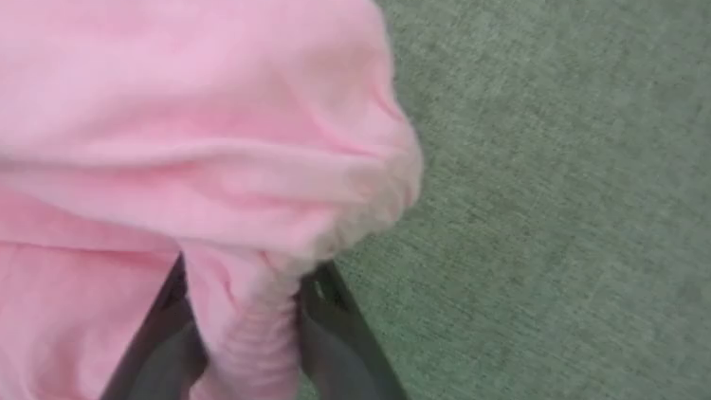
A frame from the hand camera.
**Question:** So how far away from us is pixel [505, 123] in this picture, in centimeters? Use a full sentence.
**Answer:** From the lens, pixel [505, 123] is about 12.9 centimeters away.

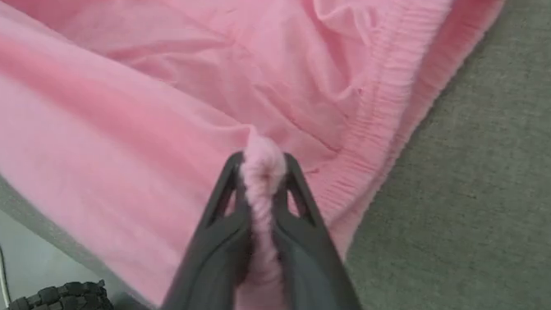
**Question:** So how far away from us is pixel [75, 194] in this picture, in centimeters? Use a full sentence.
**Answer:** From the lens, pixel [75, 194] is about 13.8 centimeters away.

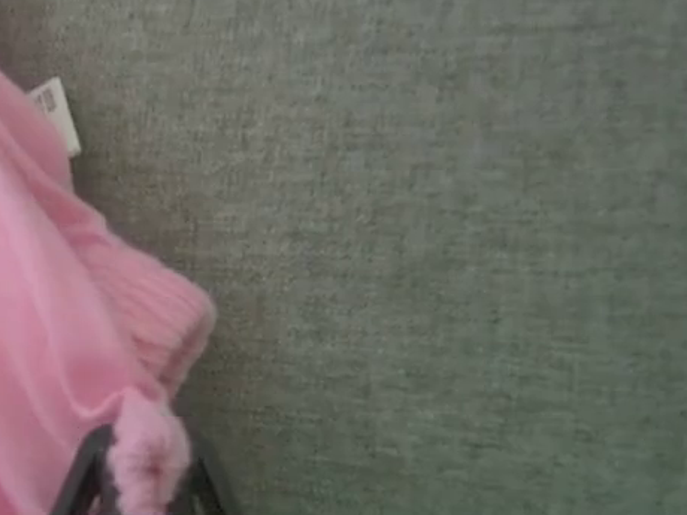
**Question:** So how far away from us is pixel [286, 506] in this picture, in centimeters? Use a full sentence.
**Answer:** From the lens, pixel [286, 506] is about 11.4 centimeters away.

